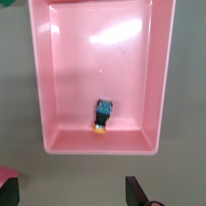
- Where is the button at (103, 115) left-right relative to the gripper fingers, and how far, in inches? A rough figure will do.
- right by 2 inches
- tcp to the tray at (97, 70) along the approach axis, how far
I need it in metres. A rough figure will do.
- approx. 0.28 metres
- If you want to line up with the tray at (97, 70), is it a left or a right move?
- right
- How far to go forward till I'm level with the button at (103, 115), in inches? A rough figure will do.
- approx. 11 inches
